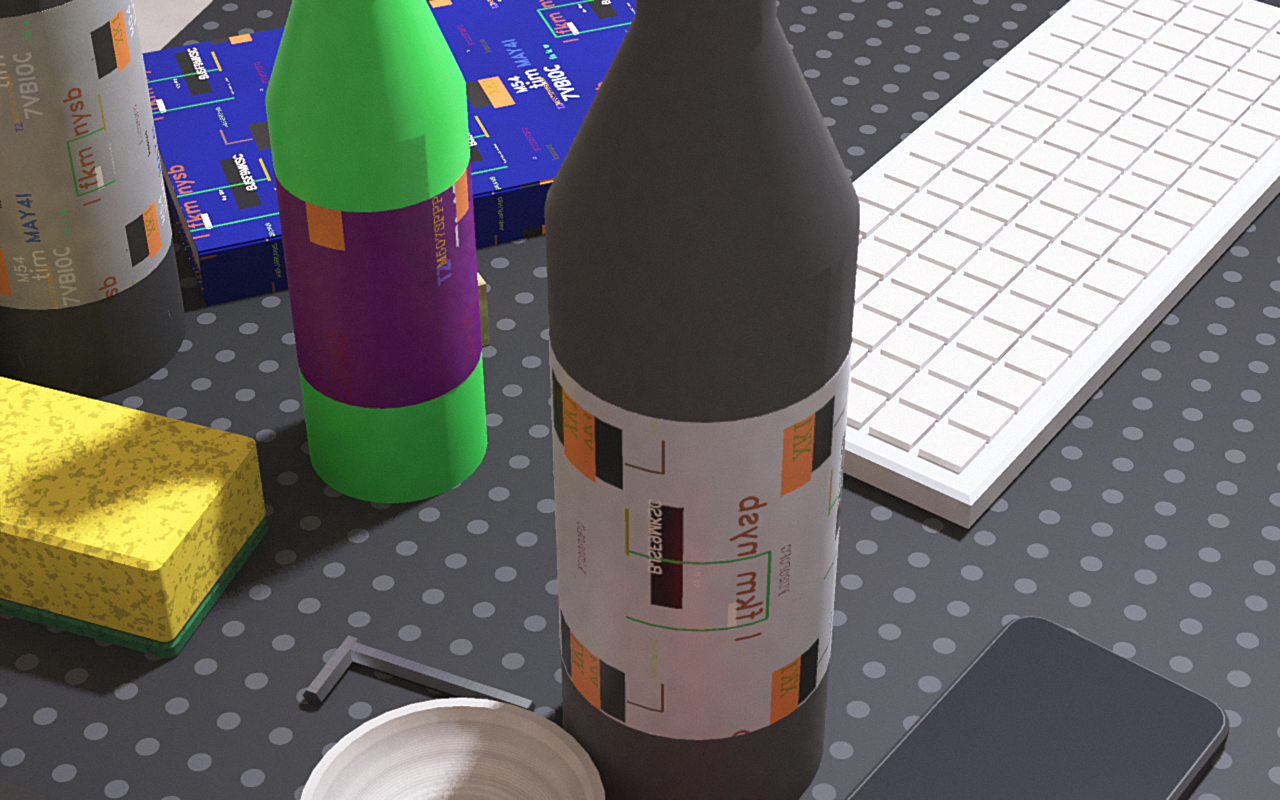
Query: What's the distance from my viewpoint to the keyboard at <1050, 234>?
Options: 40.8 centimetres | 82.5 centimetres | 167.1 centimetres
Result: 82.5 centimetres
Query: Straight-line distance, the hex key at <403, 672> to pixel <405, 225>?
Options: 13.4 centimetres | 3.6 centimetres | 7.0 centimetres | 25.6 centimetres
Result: 13.4 centimetres
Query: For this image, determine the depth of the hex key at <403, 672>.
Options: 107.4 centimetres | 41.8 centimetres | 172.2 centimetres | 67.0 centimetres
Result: 67.0 centimetres
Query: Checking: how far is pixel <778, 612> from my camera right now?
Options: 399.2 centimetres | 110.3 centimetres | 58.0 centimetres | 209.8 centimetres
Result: 58.0 centimetres
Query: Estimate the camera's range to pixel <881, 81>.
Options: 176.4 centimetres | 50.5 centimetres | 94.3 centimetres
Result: 94.3 centimetres
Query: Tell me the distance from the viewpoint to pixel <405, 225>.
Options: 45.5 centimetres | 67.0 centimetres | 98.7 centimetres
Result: 67.0 centimetres
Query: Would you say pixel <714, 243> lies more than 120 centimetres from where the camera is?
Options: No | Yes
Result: No
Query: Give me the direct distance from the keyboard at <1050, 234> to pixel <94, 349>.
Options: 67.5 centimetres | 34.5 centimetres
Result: 34.5 centimetres
